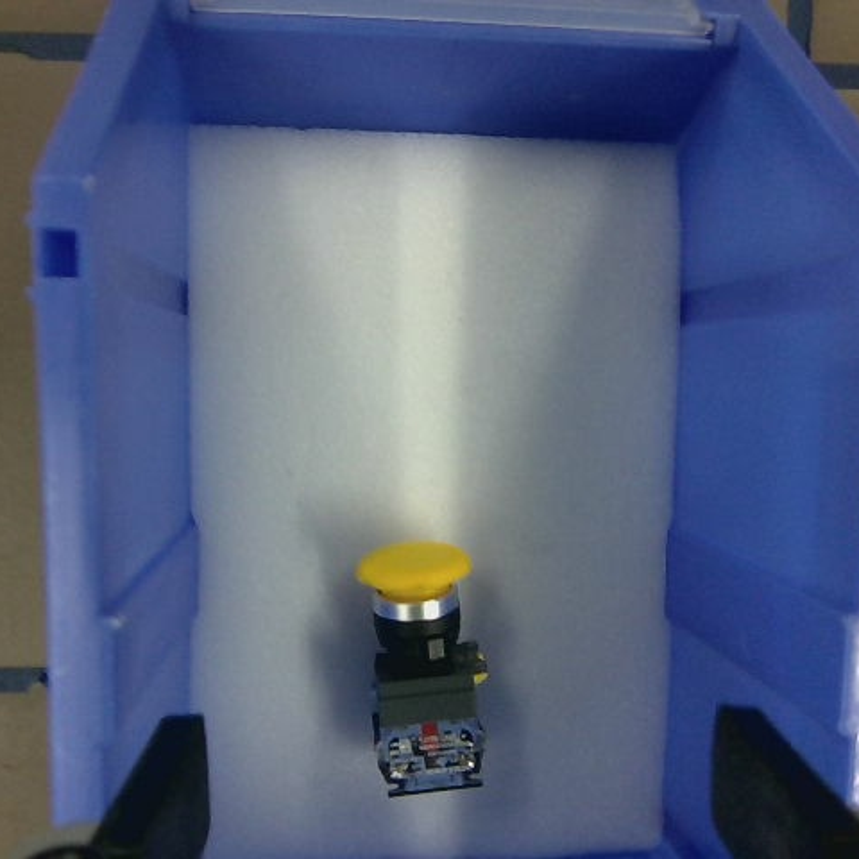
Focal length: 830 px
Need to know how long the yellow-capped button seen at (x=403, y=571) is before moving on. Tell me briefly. Around 0.039 m long.
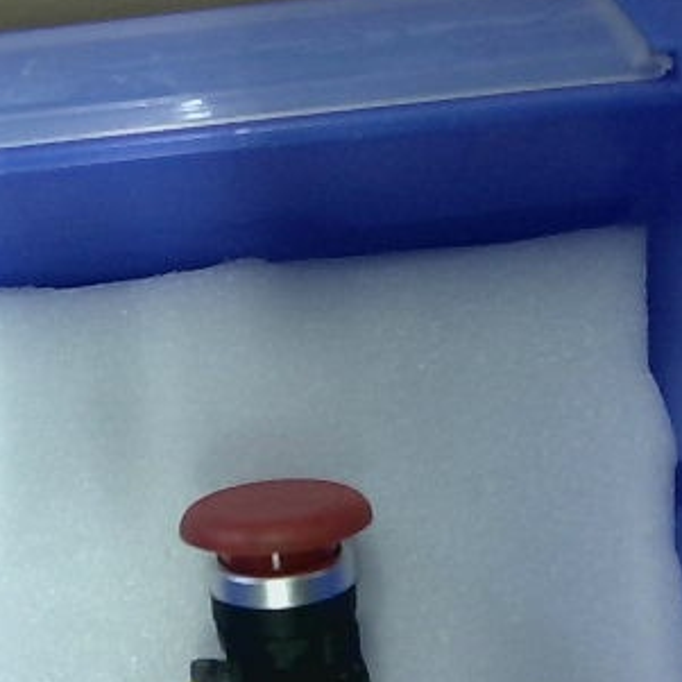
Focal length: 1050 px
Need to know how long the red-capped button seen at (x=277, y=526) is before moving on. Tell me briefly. Around 0.036 m long.
